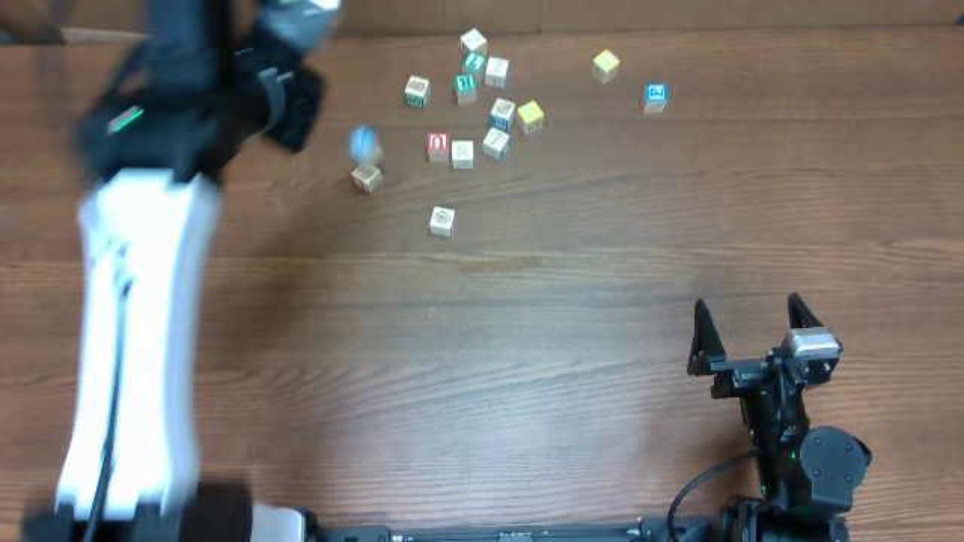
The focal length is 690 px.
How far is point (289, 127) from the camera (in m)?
0.60
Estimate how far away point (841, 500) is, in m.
0.57
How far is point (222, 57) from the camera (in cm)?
49.0
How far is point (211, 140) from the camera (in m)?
0.44
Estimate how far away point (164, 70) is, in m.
0.47
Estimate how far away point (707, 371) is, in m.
0.70
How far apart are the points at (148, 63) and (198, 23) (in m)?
0.04
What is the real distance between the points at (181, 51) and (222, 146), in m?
0.07
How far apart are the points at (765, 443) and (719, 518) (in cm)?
10.0
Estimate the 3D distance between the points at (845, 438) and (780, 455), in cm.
6.0
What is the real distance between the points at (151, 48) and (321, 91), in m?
0.15
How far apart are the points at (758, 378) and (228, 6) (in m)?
0.57
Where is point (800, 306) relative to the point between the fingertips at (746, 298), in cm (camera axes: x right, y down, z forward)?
4.9, 0.7, -2.0
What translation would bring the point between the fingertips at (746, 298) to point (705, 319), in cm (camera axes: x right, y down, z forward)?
-5.2, 2.1, -2.4
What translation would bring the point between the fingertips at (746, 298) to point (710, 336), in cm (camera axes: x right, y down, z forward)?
-5.2, 3.7, -3.9
